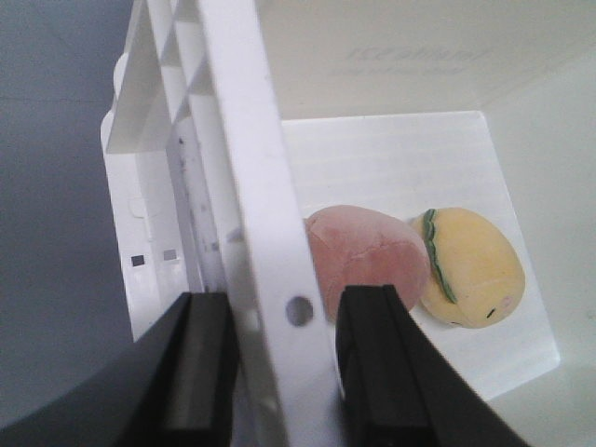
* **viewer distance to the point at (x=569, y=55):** 14.6 inches
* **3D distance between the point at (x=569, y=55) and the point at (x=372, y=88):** 6.4 inches
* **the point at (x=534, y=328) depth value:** 16.2 inches
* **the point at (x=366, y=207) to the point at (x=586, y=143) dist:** 7.4 inches
